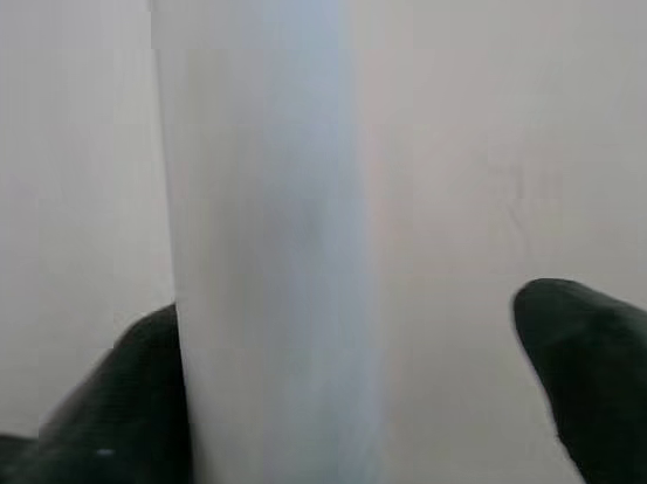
Less than 7 inches from the camera: is that where point (577,385) is? -> Yes
Which is farther out, point (538,294) or point (308,408)? -> point (538,294)
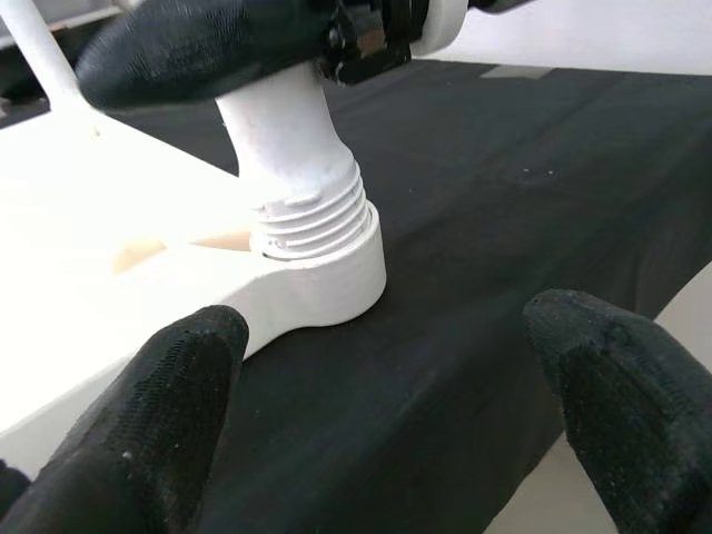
Less than 4 inches from the camera: is that where point (251,132) is? -> No
Which is farther out, point (200,465) or point (522,214)? -> point (522,214)
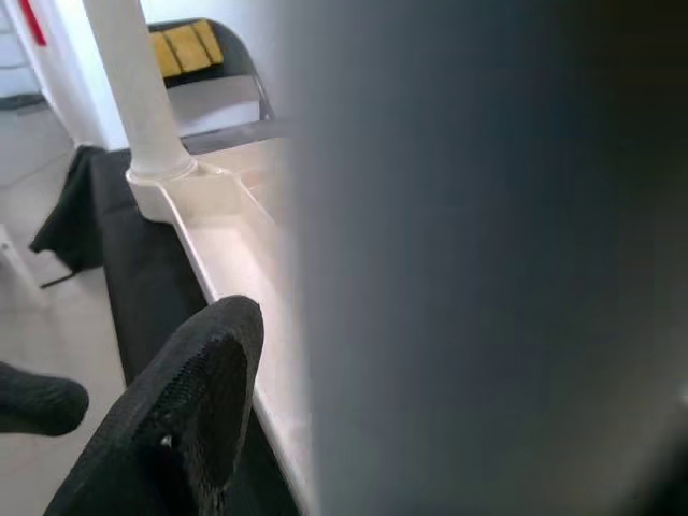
Less than 6.2 inches from the camera: is that where point (160,85) is? -> No
Which is farther out, point (79,386) or point (213,490)? -> point (79,386)
